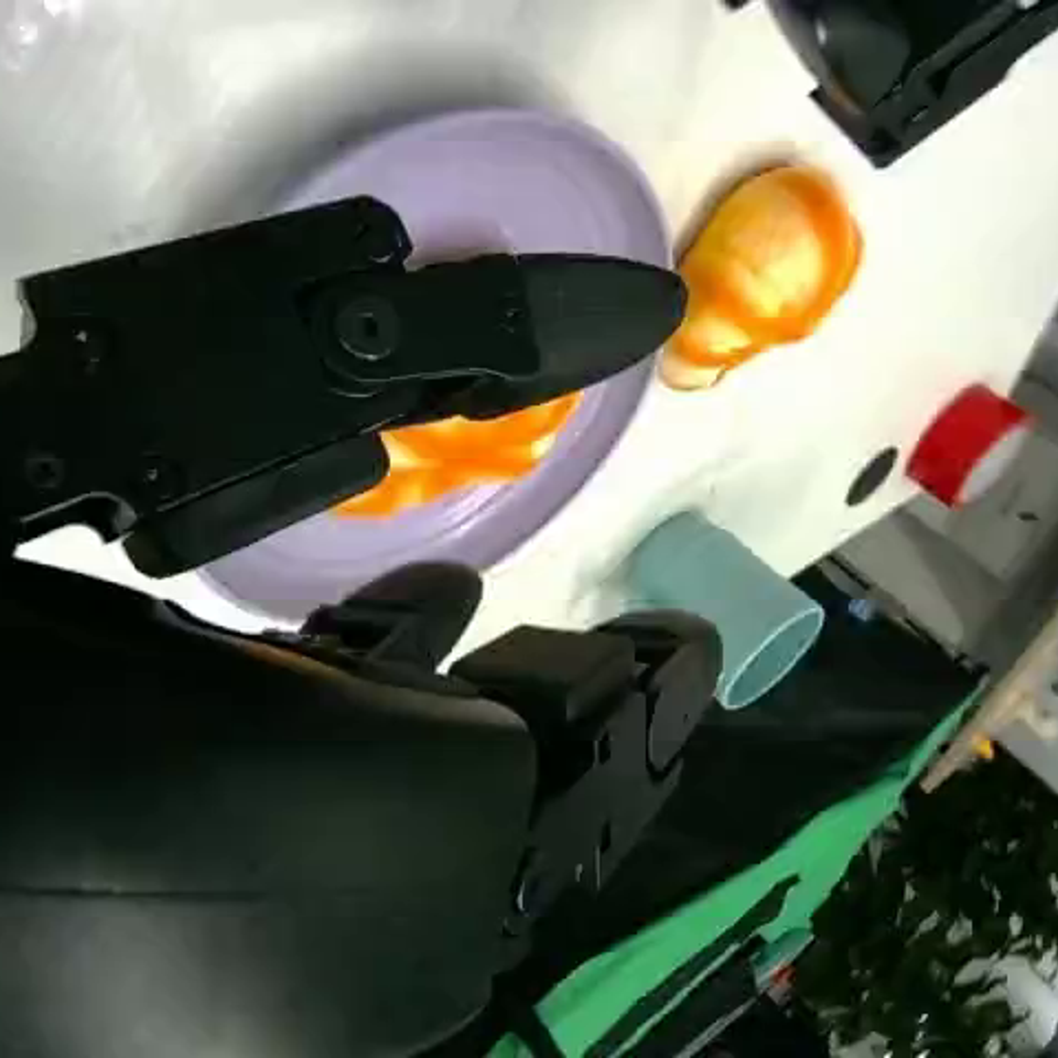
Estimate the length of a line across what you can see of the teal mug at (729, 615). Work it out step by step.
True size ≈ 11.5 cm
Edges: (649, 534), (787, 673)
Apparent size = √((787 - 649)² + (673 - 534)²) = 196 px
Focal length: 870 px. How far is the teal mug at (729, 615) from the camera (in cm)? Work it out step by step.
Distance = focal length · true size / apparent size = 870 · 11.5 / 196 = 51.0 cm
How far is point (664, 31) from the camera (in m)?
0.278
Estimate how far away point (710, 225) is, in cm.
34.7
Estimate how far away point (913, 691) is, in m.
1.042
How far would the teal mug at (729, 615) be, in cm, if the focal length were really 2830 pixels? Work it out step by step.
Distance = focal length · true size / apparent size = 2830 · 11.5 / 196 = 166.0 cm
